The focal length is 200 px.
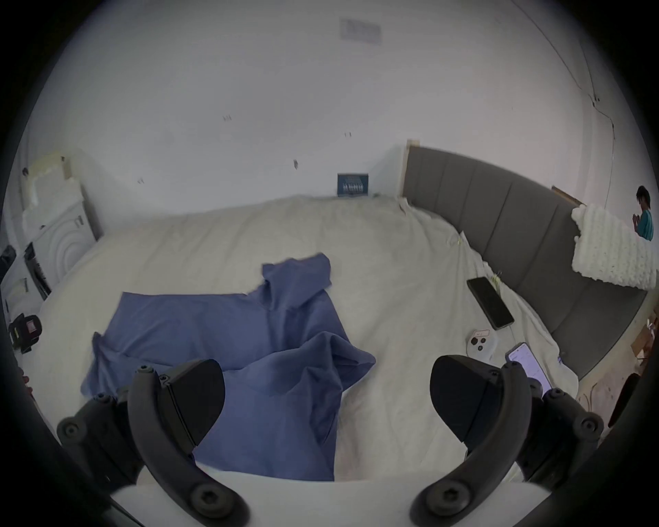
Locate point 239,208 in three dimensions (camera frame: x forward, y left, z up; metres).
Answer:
(0.872, 0.446, 0.276)

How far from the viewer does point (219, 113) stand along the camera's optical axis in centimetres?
67.1

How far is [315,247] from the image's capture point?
0.56 meters

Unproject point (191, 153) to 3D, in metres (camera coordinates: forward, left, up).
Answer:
(0.749, 0.730, 0.580)

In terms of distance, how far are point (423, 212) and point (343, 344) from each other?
0.68 metres

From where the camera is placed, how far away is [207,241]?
1.961 feet

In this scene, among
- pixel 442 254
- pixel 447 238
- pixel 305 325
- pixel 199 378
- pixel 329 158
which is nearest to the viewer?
pixel 199 378

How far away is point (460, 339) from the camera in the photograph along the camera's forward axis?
12.04 inches

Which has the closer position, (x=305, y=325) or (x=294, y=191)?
(x=305, y=325)

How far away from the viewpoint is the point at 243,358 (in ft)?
0.92

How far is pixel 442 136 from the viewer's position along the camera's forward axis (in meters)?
0.90

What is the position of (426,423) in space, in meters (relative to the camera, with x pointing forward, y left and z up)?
(0.201, -0.143, -0.235)

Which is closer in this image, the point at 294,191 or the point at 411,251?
the point at 411,251

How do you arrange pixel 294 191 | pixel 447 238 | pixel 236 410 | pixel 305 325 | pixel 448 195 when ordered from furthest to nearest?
pixel 294 191, pixel 448 195, pixel 447 238, pixel 305 325, pixel 236 410

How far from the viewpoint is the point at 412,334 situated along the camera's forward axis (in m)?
0.33

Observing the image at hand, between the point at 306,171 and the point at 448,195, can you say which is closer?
the point at 448,195

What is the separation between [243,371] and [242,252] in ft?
1.20

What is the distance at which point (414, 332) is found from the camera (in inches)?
12.94

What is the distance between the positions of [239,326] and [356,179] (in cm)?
94.8

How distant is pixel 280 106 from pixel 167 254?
82.4cm

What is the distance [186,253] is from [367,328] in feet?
1.95

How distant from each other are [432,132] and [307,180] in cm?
81.5

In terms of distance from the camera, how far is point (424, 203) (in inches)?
30.84
